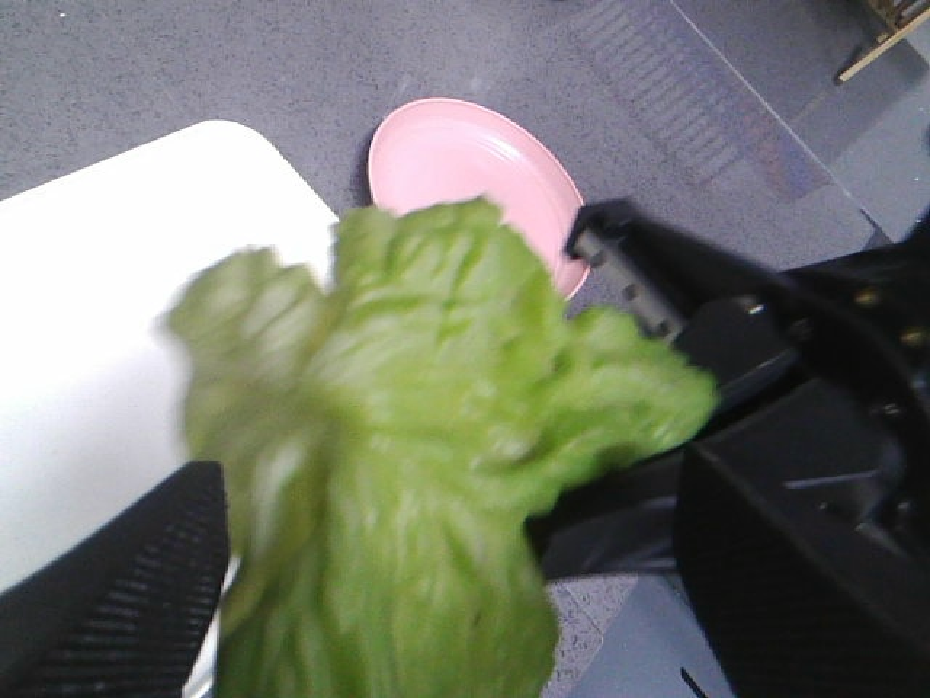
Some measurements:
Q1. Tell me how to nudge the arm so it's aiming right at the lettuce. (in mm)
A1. Translate 7 millimeters to the left and 14 millimeters up.

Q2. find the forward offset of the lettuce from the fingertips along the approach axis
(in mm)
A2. Roughly 6 millimeters ahead of the tips.

